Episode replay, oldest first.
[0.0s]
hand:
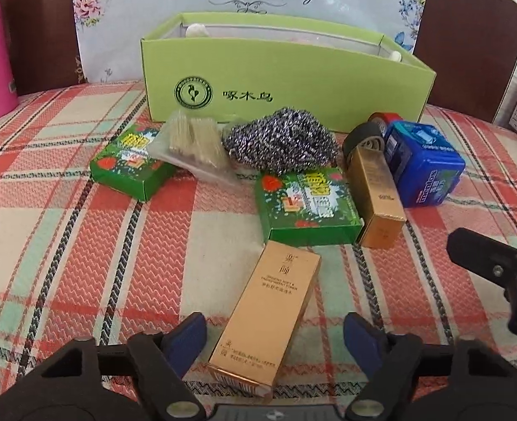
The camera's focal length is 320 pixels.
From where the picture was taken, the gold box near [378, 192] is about 202 mm away.
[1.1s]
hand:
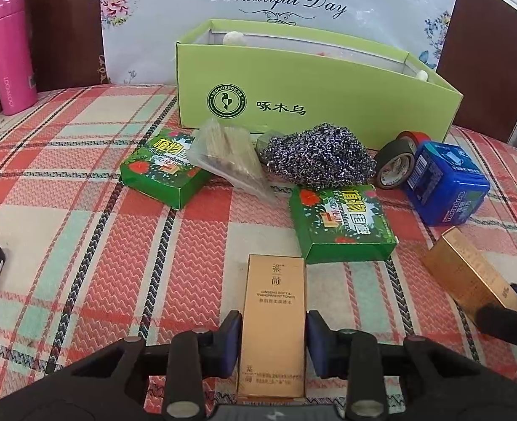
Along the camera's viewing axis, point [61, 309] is 153 mm out.
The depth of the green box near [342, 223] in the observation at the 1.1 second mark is 200 mm.
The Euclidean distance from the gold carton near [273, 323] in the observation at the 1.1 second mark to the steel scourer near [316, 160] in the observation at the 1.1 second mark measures 113 mm.
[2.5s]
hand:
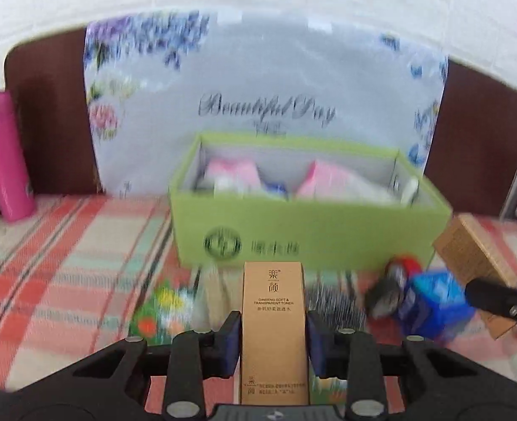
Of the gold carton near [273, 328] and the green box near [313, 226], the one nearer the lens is the gold carton.
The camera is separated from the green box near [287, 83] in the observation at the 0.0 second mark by 271 mm.
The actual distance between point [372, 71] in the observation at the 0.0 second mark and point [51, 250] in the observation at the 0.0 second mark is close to 301 mm.
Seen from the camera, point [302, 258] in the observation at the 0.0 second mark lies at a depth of 168 mm.
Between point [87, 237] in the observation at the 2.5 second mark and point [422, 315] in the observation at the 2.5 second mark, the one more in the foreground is point [422, 315] in the observation at the 2.5 second mark.
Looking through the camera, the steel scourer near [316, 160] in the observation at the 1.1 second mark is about 203 mm away.
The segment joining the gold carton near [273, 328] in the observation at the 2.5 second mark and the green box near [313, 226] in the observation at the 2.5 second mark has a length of 167 mm.
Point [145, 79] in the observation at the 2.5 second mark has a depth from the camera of 354 mm.
